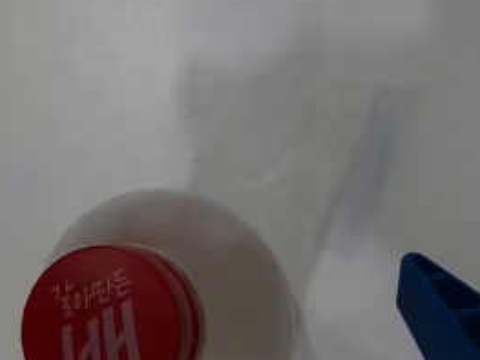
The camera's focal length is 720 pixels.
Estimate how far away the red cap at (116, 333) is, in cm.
13.7
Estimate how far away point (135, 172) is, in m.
0.348
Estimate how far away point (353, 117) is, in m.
0.334
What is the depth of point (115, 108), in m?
0.360
